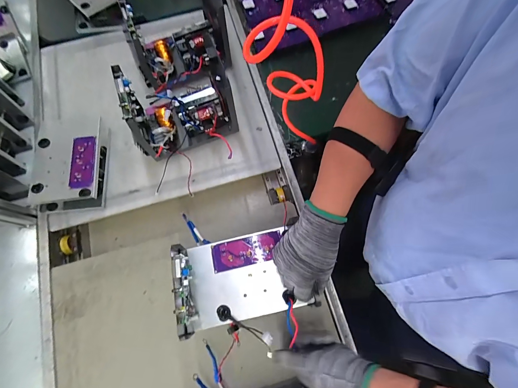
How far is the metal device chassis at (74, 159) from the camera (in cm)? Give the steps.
Edge pixels: (70, 119), (70, 210)
Real span ≈ 23.0 cm
Apparent span = 210 − 119 = 91 px
Focal length ≈ 270 px
Distance from the camera = focal length × real span ÷ apparent span = 270 × 23.0 ÷ 91 = 68.2 cm
